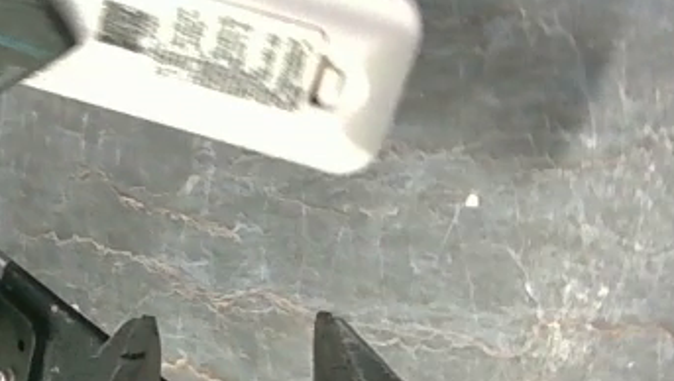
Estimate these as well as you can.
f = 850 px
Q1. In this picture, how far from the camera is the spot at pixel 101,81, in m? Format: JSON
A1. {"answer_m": 0.205}

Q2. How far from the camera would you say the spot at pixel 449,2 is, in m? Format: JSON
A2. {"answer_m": 0.281}

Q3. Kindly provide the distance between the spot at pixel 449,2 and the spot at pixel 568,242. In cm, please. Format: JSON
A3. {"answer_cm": 8.6}

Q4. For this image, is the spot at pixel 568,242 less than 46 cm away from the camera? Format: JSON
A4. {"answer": true}

